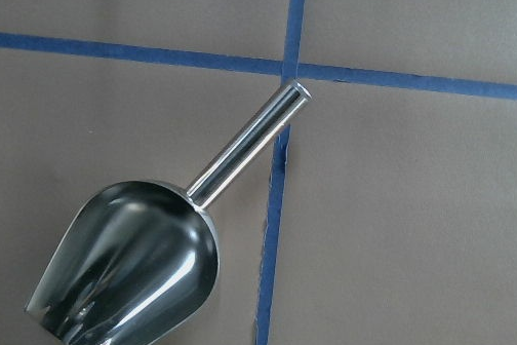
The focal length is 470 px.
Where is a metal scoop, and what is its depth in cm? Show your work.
Position in the image: (133, 267)
Edge pixels: (59, 338), (306, 91)
Apparent span = √((306 − 59)² + (338 − 91)²) = 349 px
Physical span ≈ 23.4 cm
Distance from the camera = focal length × physical span / apparent span = 470 × 23.4 / 349 = 31.5 cm
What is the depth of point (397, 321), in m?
0.34
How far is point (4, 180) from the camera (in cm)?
33.4
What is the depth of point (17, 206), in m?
0.34
